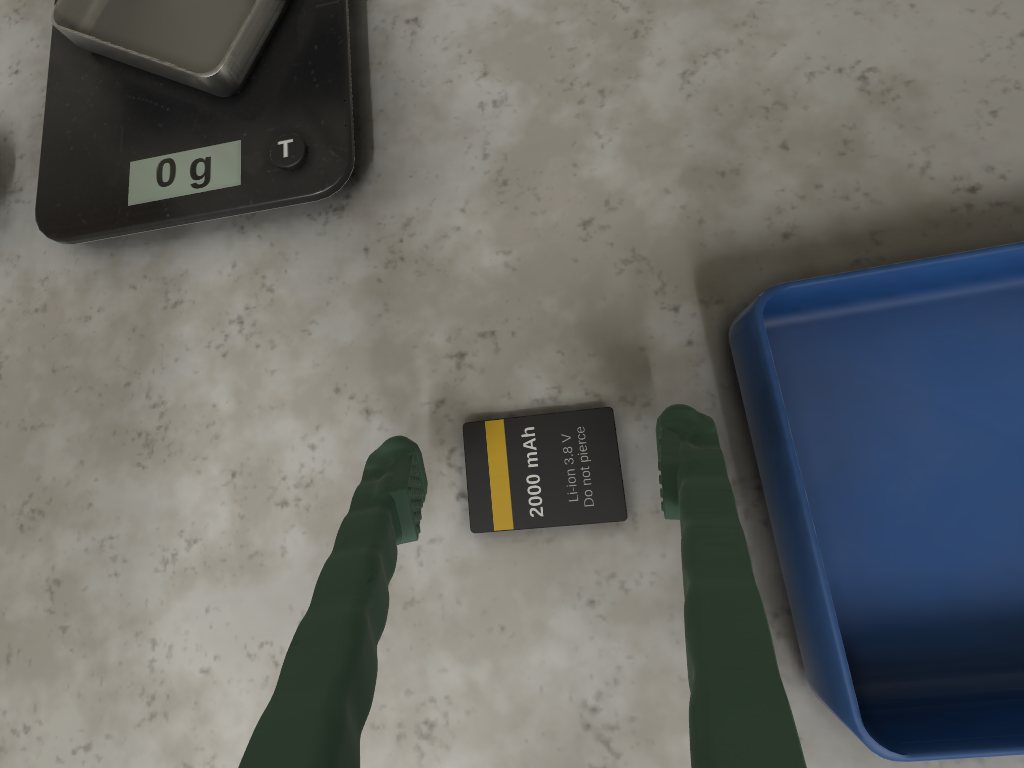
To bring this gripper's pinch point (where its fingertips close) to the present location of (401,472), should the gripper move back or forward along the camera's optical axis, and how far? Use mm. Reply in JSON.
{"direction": "back", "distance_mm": 23}

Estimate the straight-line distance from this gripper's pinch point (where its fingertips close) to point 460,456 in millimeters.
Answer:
47

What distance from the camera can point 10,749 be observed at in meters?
0.211

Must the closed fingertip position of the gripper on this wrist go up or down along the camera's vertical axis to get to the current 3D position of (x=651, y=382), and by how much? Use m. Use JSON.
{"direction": "up", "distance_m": 0.026}

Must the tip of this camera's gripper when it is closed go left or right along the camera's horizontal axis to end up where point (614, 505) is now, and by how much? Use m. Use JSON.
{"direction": "right", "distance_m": 0.032}

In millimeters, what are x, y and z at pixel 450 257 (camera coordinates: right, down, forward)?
(-29, -60, 222)

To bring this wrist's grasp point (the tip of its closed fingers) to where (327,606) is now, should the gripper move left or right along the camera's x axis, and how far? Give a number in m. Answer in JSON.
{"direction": "left", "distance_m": 0.046}

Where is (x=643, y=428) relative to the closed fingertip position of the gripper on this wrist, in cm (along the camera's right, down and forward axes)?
(4.6, -0.6, 2.6)

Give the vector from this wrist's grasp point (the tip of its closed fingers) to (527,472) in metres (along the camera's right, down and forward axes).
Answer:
(-0.003, 0.012, 0.024)

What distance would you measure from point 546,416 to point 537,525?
0.044 metres

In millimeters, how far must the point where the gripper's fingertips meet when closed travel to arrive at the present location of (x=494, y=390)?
46

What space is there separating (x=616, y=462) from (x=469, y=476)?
6.1 cm

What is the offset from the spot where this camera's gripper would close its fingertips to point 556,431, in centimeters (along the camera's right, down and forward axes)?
(0.9, -0.5, 2.5)

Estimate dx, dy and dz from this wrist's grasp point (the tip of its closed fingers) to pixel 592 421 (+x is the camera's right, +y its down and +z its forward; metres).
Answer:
(0.024, -0.009, 0.024)

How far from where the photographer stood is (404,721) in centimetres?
19.1

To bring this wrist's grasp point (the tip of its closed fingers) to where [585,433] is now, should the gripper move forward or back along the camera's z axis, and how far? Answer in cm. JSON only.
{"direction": "forward", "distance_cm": 2.3}

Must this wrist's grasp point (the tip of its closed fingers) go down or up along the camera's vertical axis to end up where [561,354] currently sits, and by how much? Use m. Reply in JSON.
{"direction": "up", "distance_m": 0.038}

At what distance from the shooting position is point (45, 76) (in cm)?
27.7

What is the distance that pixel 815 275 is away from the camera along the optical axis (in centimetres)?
19.8

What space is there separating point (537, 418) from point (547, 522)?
0.139 ft
